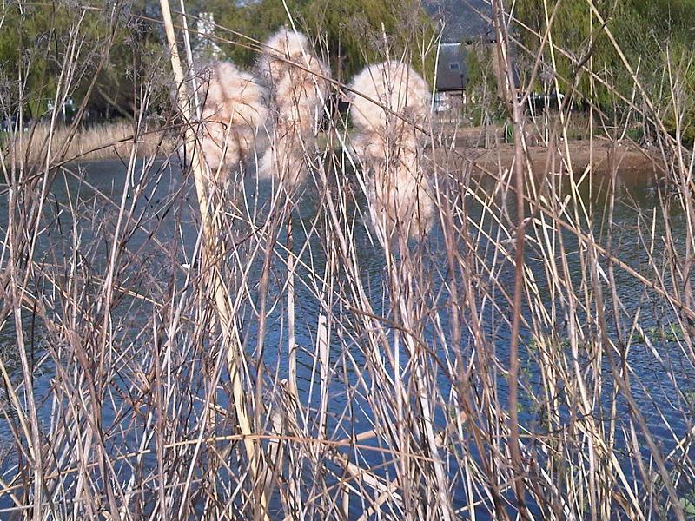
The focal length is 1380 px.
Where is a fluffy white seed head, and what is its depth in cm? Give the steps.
Location: (292, 104)
Edge pixels: (288, 187), (294, 31)
Span in the image = sqrt((294 - 288)^2 + (187 - 31)^2) = 156 px
Actual span: about 19.0 cm
Distance from the camera = focal length * actual span / span in the image = 1380 * 19.0 / 156 = 168.1 cm
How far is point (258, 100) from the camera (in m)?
1.718
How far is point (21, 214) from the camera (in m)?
1.502
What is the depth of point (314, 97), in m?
1.718
